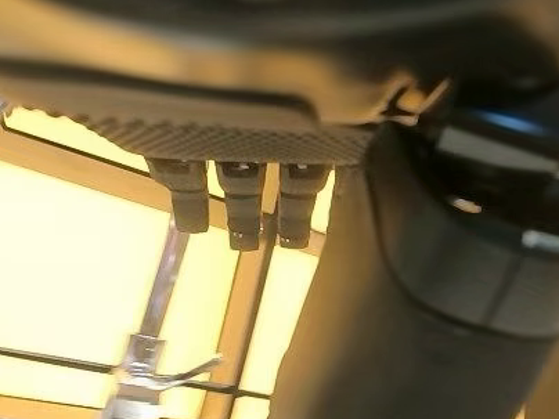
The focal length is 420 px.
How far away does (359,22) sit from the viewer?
1.88 inches

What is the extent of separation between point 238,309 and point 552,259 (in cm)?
53.4

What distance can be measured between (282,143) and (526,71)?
0.039 meters

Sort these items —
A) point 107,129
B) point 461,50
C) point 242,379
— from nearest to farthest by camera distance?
point 461,50 → point 107,129 → point 242,379

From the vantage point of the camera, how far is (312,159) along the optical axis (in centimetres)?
7.9

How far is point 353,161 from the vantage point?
76 millimetres

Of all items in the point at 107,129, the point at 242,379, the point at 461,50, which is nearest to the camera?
the point at 461,50

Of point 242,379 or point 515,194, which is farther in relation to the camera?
point 242,379

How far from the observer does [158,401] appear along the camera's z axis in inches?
14.03

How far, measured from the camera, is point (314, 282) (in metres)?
0.070

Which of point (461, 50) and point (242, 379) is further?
point (242, 379)

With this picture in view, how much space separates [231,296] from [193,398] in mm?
139

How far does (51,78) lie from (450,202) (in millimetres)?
52

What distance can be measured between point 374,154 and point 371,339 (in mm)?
26

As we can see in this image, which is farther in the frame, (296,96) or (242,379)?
(242,379)

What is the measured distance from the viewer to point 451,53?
1.95 inches

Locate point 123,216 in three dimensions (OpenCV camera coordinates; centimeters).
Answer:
(-19.8, 1.2, 55.2)

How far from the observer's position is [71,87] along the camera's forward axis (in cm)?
6.0

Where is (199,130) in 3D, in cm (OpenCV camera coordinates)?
(-1.3, -1.2, 7.2)

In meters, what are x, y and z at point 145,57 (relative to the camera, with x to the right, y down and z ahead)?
(-0.016, -0.018, 0.055)

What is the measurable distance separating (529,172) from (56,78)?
6.1cm

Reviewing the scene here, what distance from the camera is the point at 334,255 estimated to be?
0.064m

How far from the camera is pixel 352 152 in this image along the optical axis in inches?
2.84
